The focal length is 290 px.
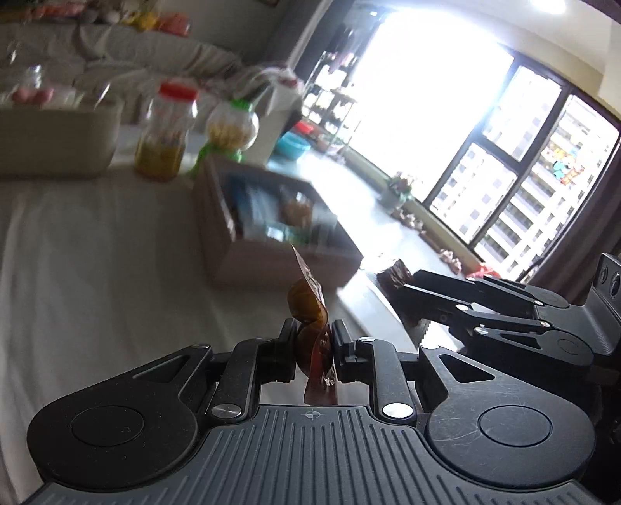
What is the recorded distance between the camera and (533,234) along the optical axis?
7.467 feet

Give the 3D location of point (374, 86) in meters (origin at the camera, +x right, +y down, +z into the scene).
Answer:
(0.760, -2.059, 3.052)

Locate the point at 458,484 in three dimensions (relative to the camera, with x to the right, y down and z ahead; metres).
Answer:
(0.027, 0.041, 0.035)

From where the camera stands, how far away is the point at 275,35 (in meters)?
1.82

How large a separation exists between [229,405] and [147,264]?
268mm

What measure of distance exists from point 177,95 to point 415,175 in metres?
3.09

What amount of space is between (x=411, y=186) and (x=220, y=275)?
9.654 ft

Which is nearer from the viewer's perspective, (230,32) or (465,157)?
(230,32)

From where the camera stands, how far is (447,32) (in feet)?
7.67

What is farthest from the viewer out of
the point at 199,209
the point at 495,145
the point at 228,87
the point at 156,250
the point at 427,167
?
the point at 427,167

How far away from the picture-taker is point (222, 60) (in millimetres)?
1701

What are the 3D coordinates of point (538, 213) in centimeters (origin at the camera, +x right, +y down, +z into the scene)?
(224.8, -42.4, 221.2)

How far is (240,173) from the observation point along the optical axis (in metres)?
0.43

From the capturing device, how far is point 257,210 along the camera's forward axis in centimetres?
39.5

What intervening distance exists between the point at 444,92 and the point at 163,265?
10.946 ft

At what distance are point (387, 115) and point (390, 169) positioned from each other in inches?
25.99

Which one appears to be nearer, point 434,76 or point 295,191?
point 295,191

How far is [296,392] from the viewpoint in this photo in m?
0.25

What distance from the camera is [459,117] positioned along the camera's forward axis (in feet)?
8.38

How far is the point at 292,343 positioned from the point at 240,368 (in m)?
0.04

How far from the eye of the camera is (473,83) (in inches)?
92.64

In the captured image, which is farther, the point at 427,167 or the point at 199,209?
the point at 427,167

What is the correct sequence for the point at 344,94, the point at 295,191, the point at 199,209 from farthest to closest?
the point at 344,94, the point at 295,191, the point at 199,209
